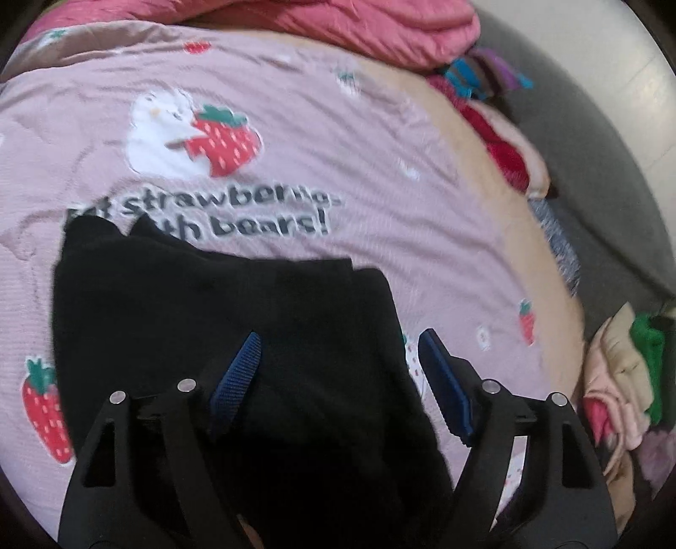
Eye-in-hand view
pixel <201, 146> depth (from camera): 20.2cm.
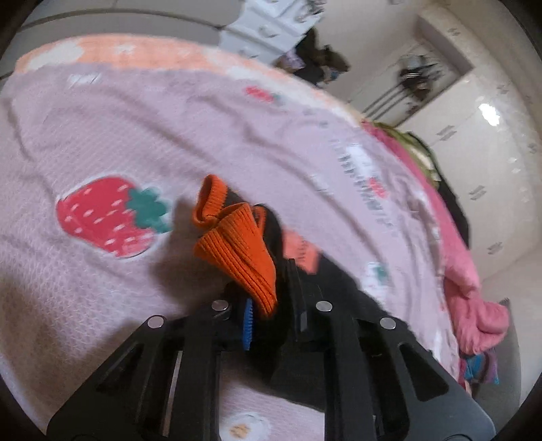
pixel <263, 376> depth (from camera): 10.6cm.
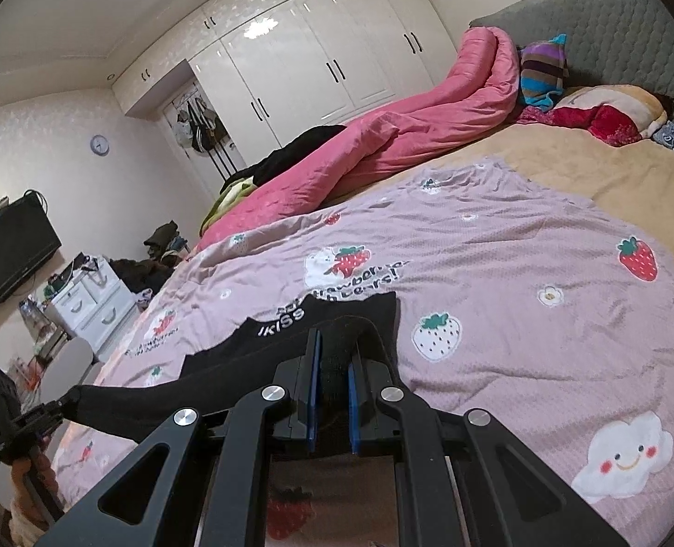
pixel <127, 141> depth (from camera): 223.1cm.
